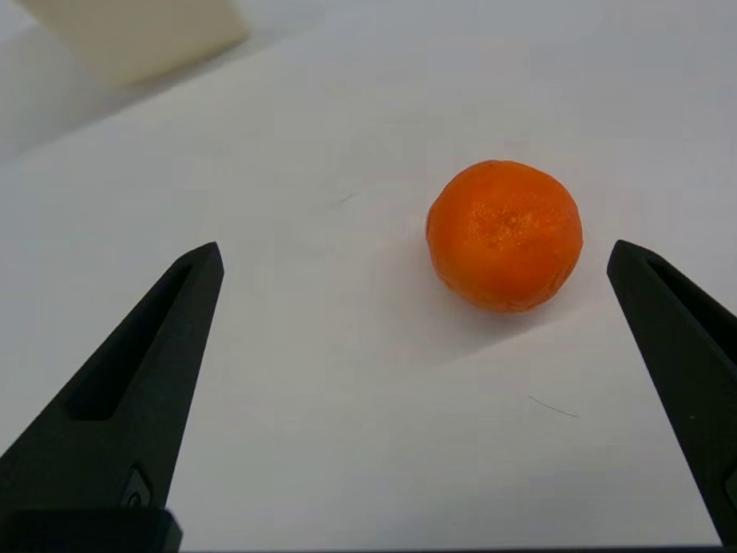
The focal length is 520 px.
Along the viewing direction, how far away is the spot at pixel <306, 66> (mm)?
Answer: 339 mm.
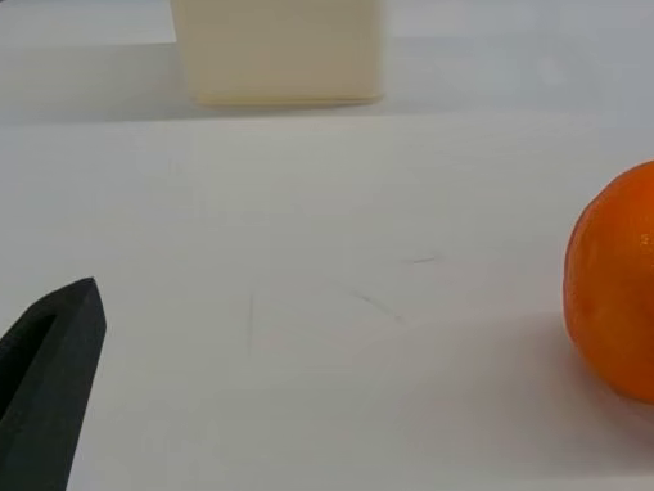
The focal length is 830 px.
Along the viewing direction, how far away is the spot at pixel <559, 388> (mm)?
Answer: 273 mm.
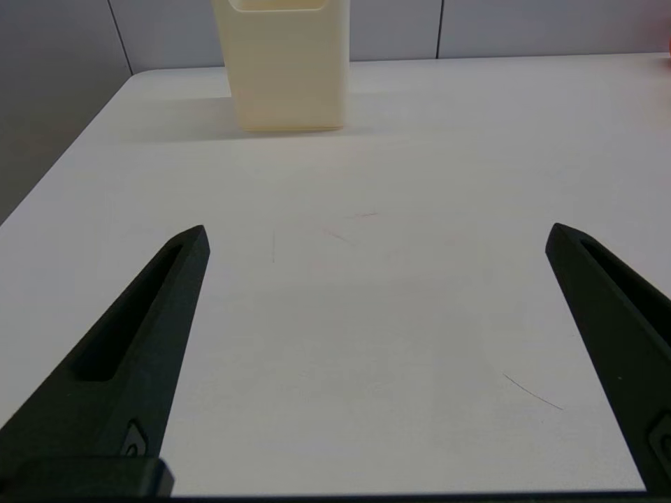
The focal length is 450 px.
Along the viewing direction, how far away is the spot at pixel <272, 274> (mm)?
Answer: 290 mm.
